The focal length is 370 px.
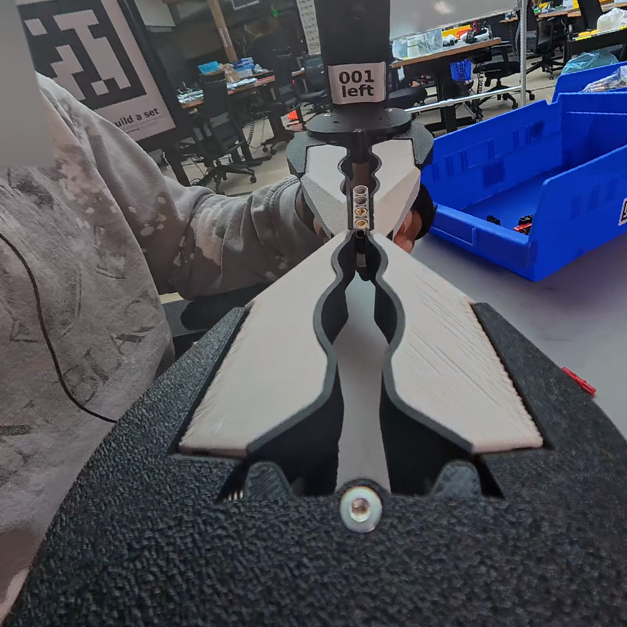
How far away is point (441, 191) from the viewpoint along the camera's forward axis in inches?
18.04

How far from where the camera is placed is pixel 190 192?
421 millimetres

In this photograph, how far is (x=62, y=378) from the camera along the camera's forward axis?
280 mm

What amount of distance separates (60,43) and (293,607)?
0.808 m

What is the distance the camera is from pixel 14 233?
0.894 feet

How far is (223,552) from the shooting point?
0.054 metres

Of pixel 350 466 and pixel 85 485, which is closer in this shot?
pixel 85 485

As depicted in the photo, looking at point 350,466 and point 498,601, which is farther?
point 350,466

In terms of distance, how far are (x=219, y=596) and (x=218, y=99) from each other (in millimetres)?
3911

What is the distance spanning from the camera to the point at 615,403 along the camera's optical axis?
0.215 m

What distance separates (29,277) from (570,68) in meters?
2.681

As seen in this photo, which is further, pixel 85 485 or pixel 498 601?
pixel 85 485

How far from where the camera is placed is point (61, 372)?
27.9 centimetres

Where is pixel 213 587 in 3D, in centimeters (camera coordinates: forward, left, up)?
(5.1, 1.1, -3.2)

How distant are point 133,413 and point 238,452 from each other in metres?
0.023

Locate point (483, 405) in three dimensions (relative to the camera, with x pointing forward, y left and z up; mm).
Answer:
(69, -33, -17)

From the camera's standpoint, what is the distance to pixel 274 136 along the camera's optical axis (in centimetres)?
464.9
